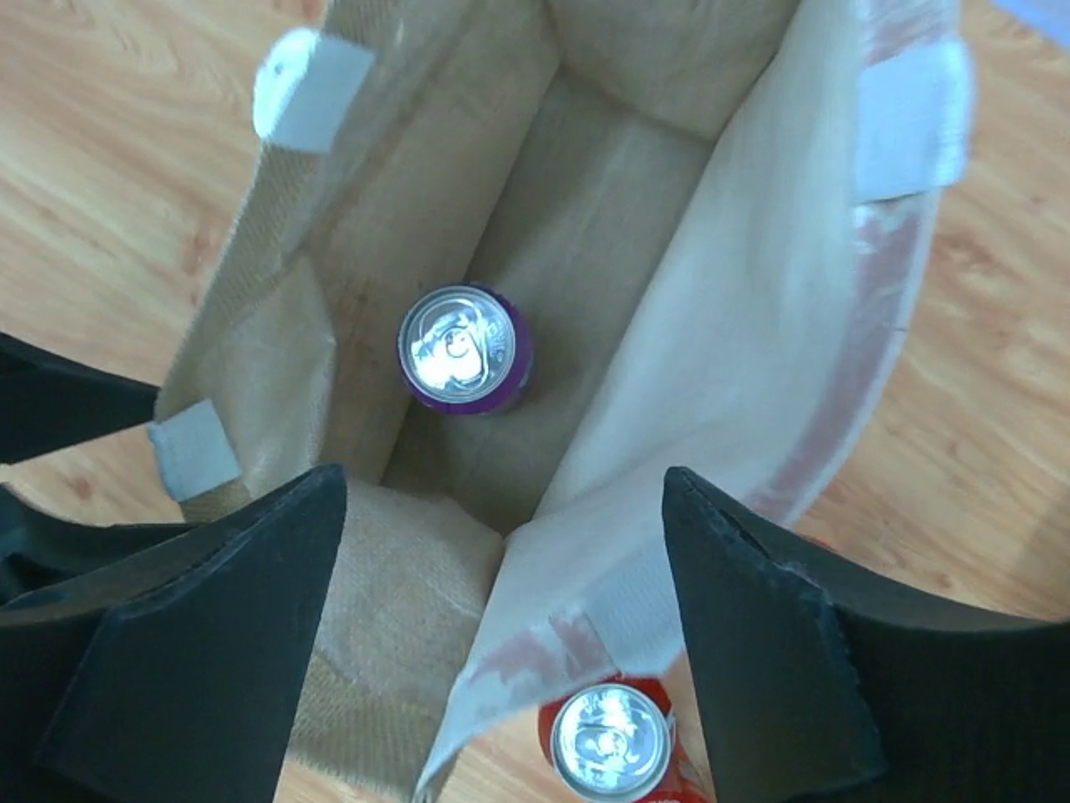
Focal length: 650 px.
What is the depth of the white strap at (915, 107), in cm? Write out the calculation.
Physical span ≈ 4.2 cm
Endpoints: (915, 47), (915, 193)
Apparent span = 193 - 47 = 146 px
Depth = focal length × physical span / apparent span = 650 × 4.2 / 146 = 18.7 cm
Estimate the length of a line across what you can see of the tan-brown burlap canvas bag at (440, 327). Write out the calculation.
Physical span ≈ 21.6 cm
Endpoints: (222, 260), (845, 453)
Apparent span = √((845 - 222)² + (453 - 260)²) = 652 px
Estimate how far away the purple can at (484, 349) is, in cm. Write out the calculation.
Physical span ≈ 6.3 cm
Endpoints: (398, 349), (532, 349)
Apparent span = 532 - 398 = 134 px
Depth = focal length × physical span / apparent span = 650 × 6.3 / 134 = 30.6 cm
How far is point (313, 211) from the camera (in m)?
0.257
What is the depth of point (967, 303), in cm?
41.1
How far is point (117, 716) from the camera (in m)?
0.068
